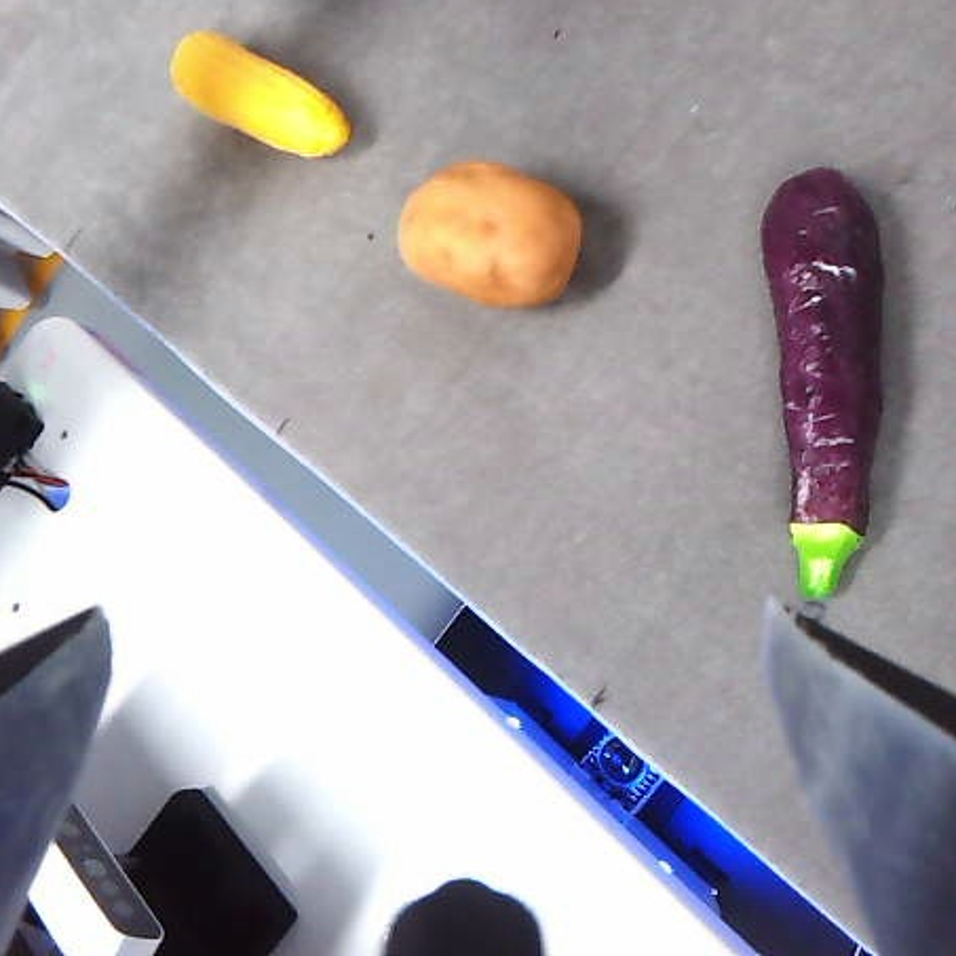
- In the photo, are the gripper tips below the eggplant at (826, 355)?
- Yes.
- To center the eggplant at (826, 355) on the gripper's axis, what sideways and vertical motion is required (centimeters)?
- Right by 14.2cm, down by 2.6cm.
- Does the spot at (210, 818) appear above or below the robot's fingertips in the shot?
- Below.
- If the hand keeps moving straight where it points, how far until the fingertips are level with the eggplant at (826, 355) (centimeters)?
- 23.3cm.
